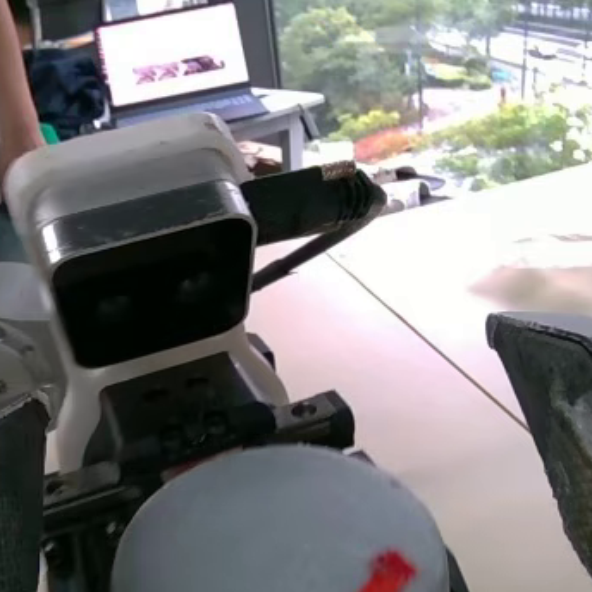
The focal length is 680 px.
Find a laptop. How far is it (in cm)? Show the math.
Location: (174, 62)
Opposite edges: (107, 84), (244, 58)
Size in pixels = sqrt((244 - 107)^2 + (84 - 58)^2) = 139 px
True size ≈ 26.6 cm
Distance from the camera = focal length * true size / size in pixels = 680 * 26.6 / 139 = 130.1 cm
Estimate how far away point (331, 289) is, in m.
0.610
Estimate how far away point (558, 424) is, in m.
0.084
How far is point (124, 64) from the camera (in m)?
1.293
